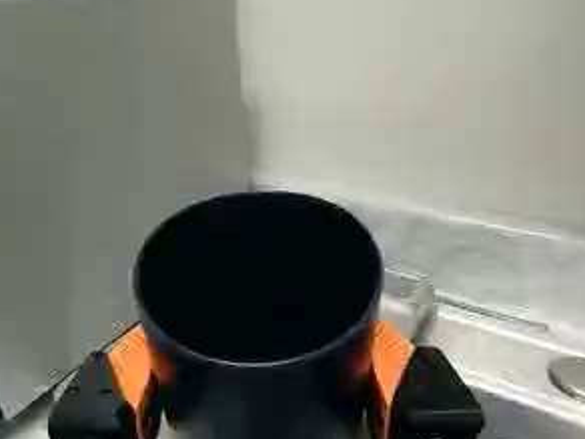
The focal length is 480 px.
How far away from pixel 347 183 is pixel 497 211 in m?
0.165

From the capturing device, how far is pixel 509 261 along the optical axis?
49.4 centimetres

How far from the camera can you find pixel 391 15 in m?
0.486

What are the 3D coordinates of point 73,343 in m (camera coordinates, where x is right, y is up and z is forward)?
(-0.187, -0.106, 0.389)

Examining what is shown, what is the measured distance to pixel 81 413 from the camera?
116 mm

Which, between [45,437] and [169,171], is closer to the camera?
[45,437]

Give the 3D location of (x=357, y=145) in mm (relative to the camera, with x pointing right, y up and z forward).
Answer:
(73, 83, 555)

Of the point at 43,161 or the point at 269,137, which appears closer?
the point at 43,161

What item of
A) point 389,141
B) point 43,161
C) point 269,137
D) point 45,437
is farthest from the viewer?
point 269,137

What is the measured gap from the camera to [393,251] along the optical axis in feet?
1.800

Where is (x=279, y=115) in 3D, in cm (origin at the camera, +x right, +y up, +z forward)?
(-1.7, 12.6, 58.8)

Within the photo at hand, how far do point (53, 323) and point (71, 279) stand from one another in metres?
0.038

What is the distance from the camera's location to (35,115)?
0.322 m

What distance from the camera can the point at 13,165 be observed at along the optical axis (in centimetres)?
31.5

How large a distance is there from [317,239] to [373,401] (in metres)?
0.055

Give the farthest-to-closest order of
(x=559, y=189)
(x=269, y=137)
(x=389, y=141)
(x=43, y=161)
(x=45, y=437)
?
(x=269, y=137) > (x=389, y=141) > (x=559, y=189) > (x=45, y=437) > (x=43, y=161)

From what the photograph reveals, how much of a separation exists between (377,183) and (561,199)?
7.15 inches

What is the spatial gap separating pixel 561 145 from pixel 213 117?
0.332m

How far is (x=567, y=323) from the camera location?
480mm

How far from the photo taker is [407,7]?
1.565 ft

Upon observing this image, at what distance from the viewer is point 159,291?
0.137 metres

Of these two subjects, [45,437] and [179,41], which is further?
[179,41]

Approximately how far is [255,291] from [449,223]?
392 mm
